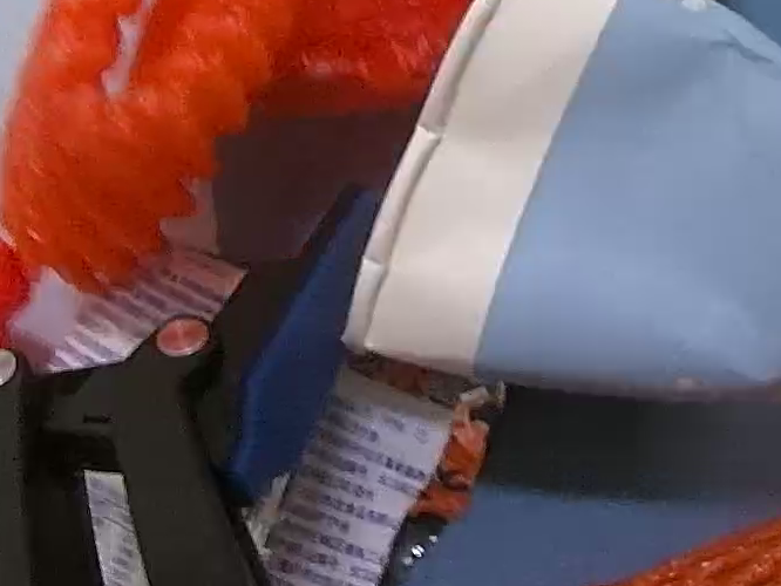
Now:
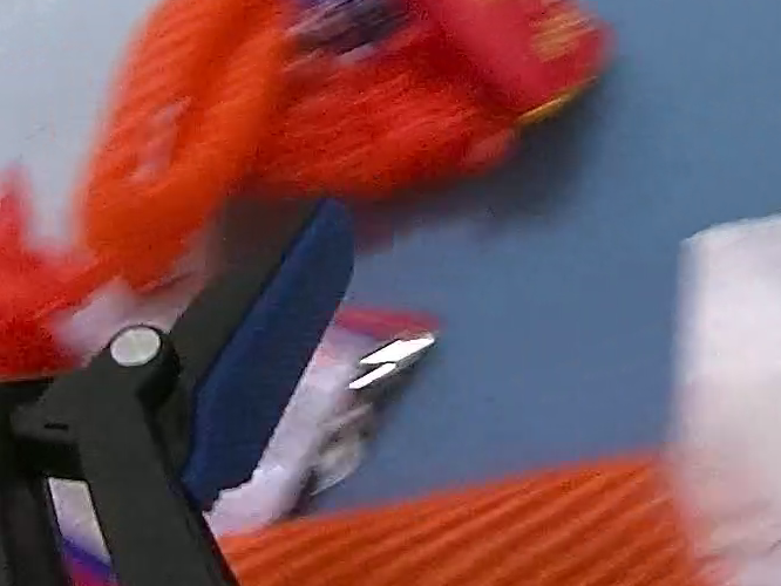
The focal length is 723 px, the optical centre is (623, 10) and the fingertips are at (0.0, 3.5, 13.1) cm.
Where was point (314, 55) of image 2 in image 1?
out of view
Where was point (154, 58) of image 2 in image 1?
out of view
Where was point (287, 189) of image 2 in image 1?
[330, 94]
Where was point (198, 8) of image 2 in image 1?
out of view
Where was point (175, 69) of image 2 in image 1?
out of view
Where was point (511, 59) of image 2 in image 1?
out of view
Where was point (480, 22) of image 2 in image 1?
out of view
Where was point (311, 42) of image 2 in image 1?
out of view
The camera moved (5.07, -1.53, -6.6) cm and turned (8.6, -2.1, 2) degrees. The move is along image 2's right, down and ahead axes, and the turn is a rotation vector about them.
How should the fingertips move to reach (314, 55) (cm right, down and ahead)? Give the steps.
Match in image 1: out of view, so can't triangulate
Depth ≈ 23.4 cm
Right of the camera ≈ -10.7 cm
Down from the camera ≈ 1.6 cm
Offset = (right, down, depth) − fingertips = (-10.7, 1.6, 23.4) − (0.0, 3.5, 13.1) = (-10.7, -1.9, 10.3) cm
Between the fingers? no
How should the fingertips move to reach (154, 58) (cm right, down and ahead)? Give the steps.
Match in image 1: out of view, so can't triangulate
Depth ≈ 16.6 cm
Right of the camera ≈ -12.8 cm
Down from the camera ≈ 1.3 cm
Offset = (right, down, depth) − fingertips = (-12.8, 1.3, 16.6) − (0.0, 3.5, 13.1) = (-12.8, -2.2, 3.5) cm
Between the fingers? no
